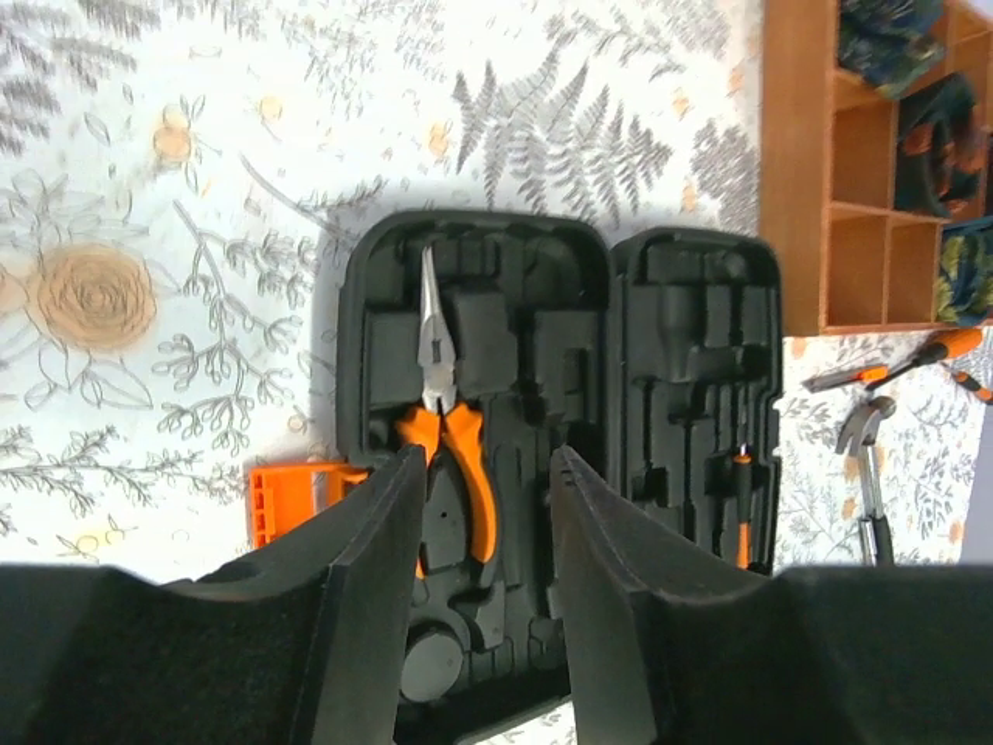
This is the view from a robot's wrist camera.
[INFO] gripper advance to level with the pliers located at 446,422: 8.2 cm
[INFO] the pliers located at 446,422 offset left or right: 2.1 cm to the left
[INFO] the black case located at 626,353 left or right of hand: Right
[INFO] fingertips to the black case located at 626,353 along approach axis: 13.9 cm
